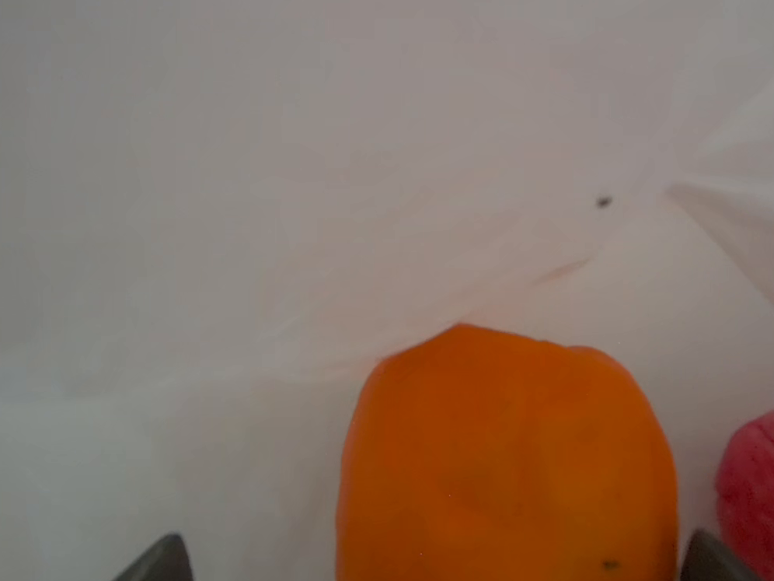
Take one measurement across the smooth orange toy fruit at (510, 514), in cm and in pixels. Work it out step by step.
Physical span: about 6.0 cm
Opposite edges: (337, 514), (677, 514)
Apparent span = 677 - 337 = 340 px
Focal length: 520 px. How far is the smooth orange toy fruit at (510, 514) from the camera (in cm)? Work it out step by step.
Distance = focal length * physical span / apparent span = 520 * 6.0 / 340 = 9.2 cm
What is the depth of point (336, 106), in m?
0.230
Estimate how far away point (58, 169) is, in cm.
21.5
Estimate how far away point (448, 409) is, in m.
0.094
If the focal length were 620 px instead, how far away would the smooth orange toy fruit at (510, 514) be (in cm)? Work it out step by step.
Distance = focal length * physical span / apparent span = 620 * 6.0 / 340 = 10.9 cm
